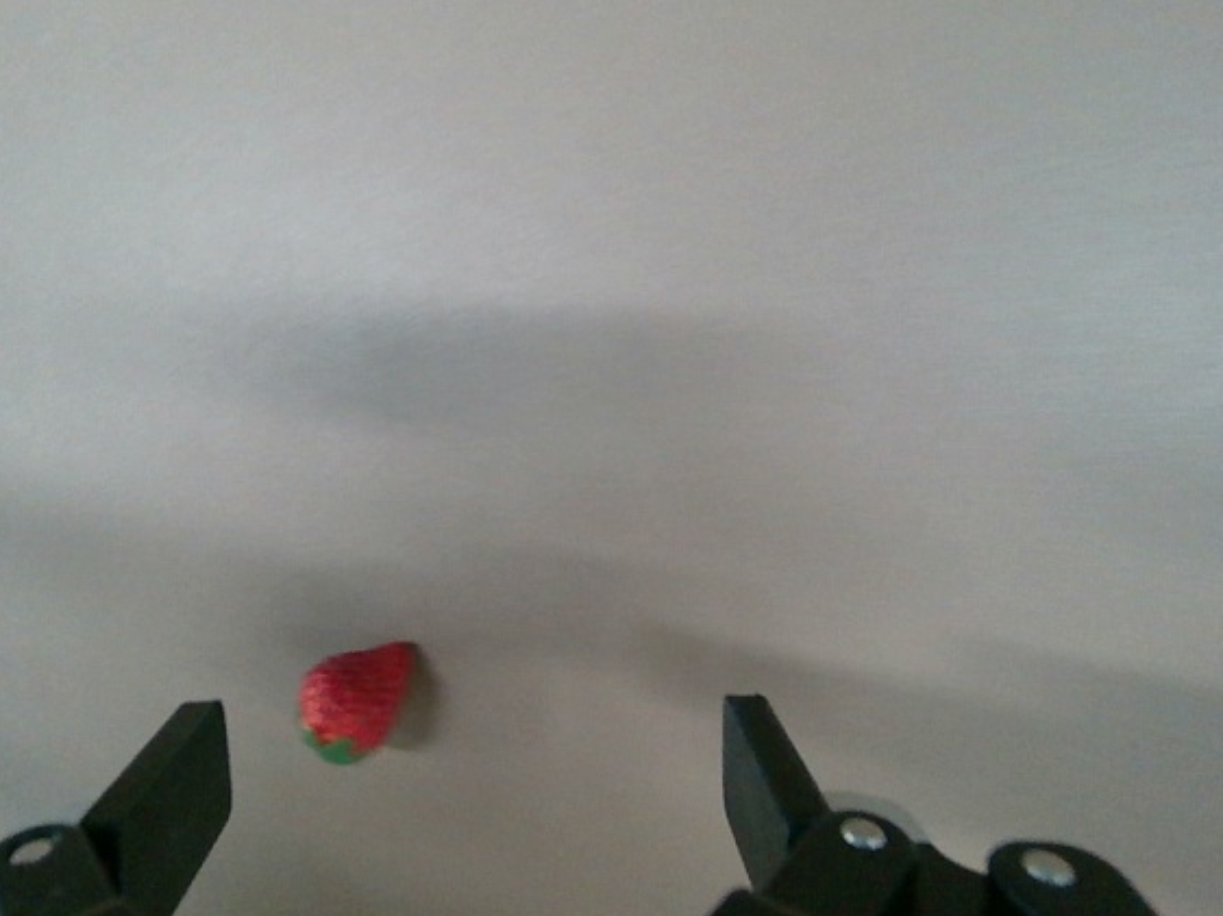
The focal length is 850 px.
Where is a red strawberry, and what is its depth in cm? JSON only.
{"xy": [349, 692], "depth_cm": 24.3}
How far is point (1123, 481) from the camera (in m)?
0.193
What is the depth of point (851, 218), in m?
0.209
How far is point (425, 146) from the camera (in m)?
0.249
